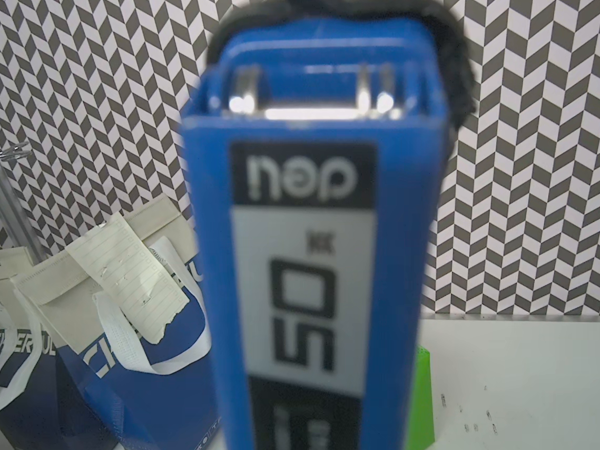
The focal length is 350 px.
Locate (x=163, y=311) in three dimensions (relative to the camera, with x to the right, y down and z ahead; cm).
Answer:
(-16.6, 10.0, 42.0)

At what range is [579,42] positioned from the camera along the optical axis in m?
0.432

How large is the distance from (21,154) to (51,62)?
19.3 cm

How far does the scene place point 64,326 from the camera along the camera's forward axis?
33.4 cm

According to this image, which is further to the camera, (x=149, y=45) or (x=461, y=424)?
(x=149, y=45)

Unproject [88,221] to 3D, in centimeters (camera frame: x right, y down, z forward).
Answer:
(-42.5, -0.5, 69.7)

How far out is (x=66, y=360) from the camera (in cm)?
35.1

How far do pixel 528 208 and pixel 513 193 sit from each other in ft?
0.098

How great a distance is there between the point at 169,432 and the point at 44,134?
0.561 metres

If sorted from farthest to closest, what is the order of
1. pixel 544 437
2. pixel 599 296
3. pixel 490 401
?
pixel 599 296
pixel 490 401
pixel 544 437

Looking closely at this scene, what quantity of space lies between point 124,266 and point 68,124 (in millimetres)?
373

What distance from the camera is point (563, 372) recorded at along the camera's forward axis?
0.481 metres

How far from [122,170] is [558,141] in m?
0.671

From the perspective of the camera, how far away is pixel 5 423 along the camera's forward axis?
1.311 feet

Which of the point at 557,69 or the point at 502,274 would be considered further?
the point at 502,274

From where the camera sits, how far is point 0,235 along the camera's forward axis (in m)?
0.705

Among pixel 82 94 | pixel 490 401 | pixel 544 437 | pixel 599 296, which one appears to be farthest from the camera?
pixel 82 94

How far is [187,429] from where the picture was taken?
15.66 inches

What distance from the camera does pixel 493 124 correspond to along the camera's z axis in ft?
1.572

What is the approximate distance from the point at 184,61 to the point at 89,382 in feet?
1.402

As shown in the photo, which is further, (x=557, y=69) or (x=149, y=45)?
(x=149, y=45)

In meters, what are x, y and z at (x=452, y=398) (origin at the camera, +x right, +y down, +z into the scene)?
(0.199, 0.212, 0.459)

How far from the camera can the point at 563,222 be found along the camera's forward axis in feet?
1.650
